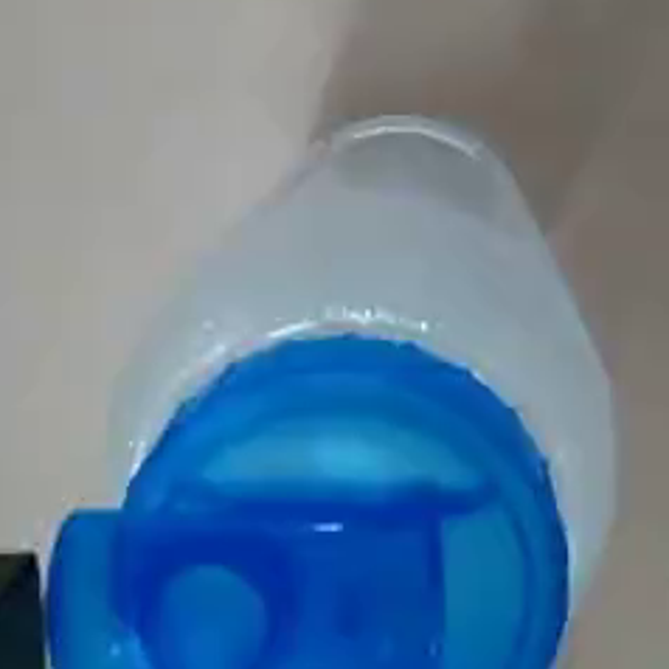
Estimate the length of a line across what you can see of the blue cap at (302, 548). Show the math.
True size ≈ 5.9 cm
Endpoints: (130, 487), (559, 641)
Apparent size = √((559 - 130)² + (641 - 487)²) = 456 px
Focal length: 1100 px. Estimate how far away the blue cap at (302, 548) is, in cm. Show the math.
Depth = focal length · true size / apparent size = 1100 · 5.9 / 456 = 14.2 cm
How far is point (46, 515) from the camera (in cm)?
40.0
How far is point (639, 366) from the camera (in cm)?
39.0
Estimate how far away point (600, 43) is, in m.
0.370
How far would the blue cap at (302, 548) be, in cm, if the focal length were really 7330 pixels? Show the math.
Depth = focal length · true size / apparent size = 7330 · 5.9 / 456 = 94.8 cm
